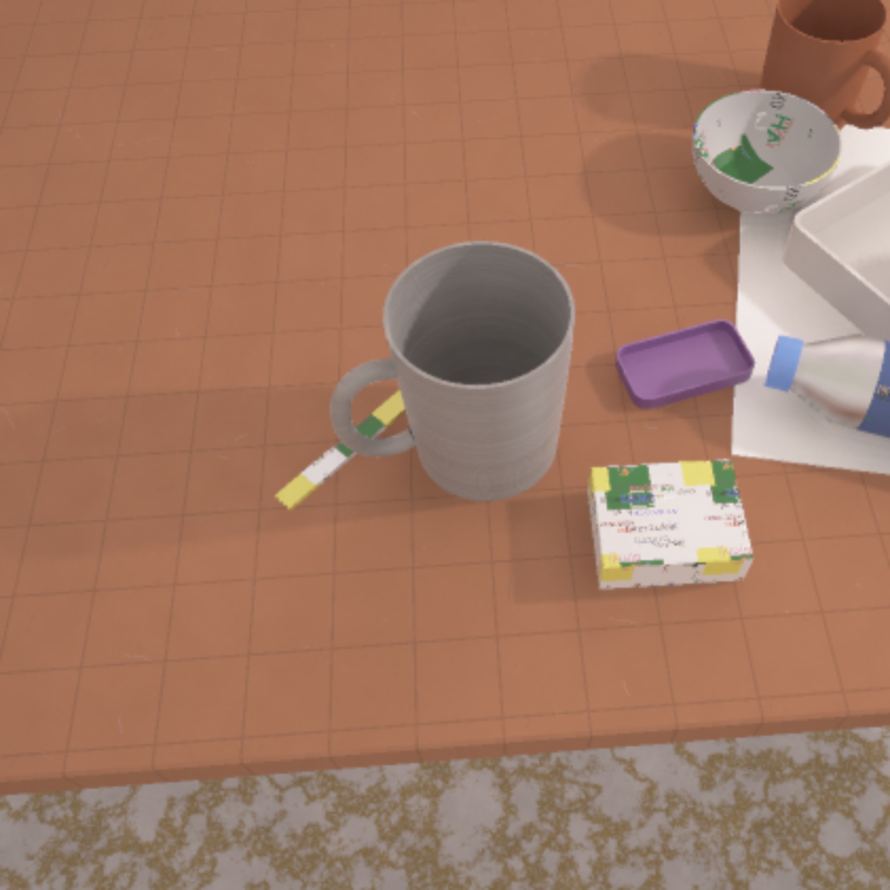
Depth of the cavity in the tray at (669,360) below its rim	0.8cm
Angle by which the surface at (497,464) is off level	87 degrees
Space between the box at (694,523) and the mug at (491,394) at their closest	2.4cm
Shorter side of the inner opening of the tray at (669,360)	3.9cm
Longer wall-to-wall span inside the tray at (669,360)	7.3cm
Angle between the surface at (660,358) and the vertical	89 degrees
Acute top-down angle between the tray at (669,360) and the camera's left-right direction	16 degrees
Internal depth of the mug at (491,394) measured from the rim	10.8cm
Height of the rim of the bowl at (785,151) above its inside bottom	3.8cm
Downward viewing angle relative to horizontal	57 degrees
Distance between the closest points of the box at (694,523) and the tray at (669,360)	5.1cm
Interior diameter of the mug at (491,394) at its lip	8.6cm
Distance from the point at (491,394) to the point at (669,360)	17.4cm
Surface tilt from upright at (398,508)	90 degrees
